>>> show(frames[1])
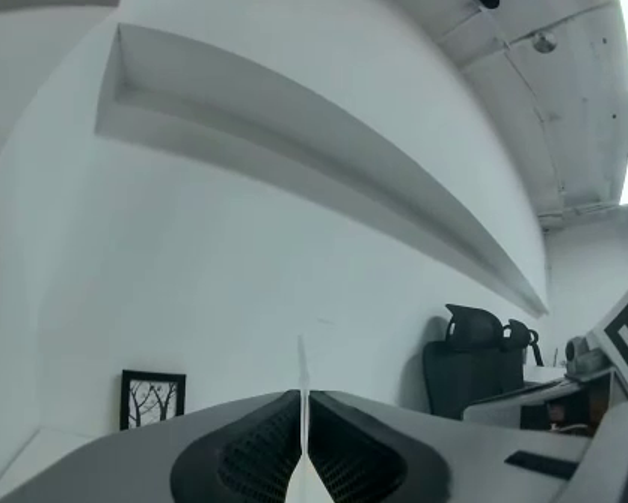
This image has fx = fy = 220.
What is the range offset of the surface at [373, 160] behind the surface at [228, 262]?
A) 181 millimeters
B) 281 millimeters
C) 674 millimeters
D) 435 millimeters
A
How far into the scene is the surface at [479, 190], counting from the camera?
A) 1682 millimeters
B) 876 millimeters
B
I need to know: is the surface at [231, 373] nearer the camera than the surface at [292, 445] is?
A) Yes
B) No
B
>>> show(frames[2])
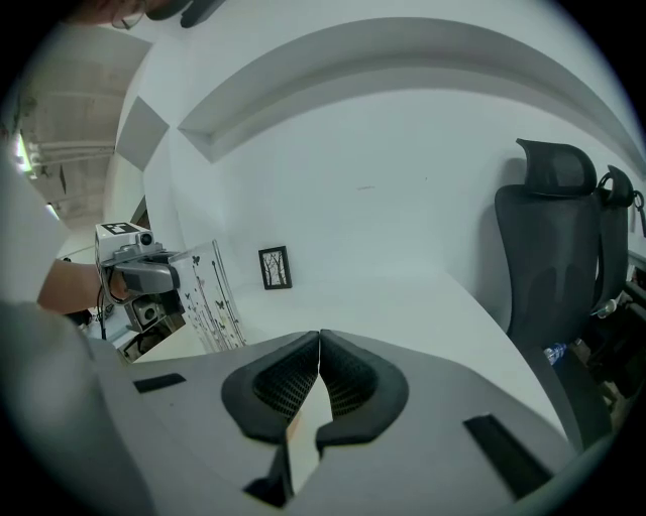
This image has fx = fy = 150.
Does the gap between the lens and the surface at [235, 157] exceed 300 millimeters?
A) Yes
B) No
A
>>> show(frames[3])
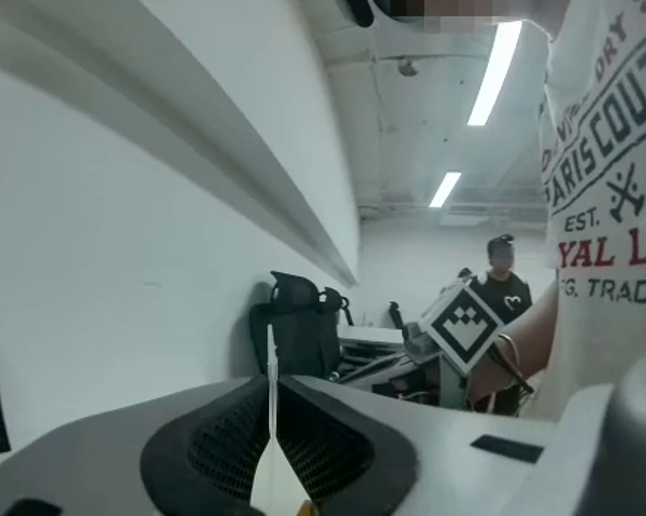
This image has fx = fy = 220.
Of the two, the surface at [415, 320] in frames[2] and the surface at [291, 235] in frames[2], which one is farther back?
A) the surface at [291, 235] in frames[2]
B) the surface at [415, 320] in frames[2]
A
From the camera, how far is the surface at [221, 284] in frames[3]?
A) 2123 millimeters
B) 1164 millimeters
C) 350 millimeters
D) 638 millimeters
D
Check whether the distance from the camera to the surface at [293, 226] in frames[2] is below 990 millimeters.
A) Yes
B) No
A
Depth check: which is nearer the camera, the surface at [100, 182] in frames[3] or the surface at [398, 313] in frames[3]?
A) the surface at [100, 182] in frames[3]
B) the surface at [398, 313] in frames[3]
A
